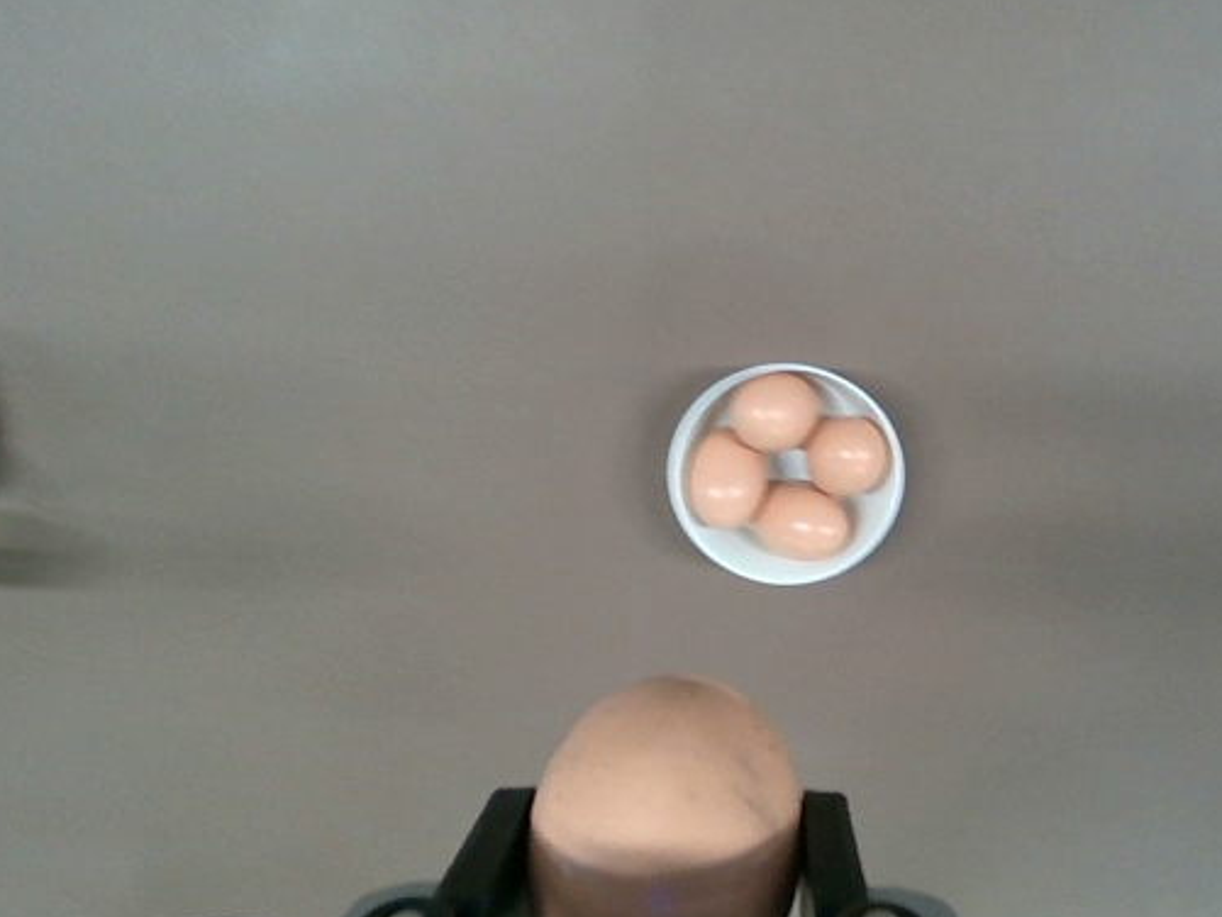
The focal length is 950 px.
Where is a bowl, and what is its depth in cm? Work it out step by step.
Location: (737, 552)
Edges: (667, 474), (903, 474)
Size in the image = 903 − 667 = 236 px
Real size ≈ 12.3 cm
Distance from the camera = focal length × real size / size in the image = 950 × 12.3 / 236 = 49.5 cm
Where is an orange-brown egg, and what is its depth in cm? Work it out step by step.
Location: (845, 454)
Edges: (808, 457), (889, 457)
Size in the image = 889 − 808 = 81 px
Real size ≈ 4.1 cm
Distance from the camera = focal length × real size / size in the image = 950 × 4.1 / 81 = 48.1 cm
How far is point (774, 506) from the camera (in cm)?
49.6
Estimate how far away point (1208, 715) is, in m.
0.577
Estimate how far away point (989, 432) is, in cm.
52.2
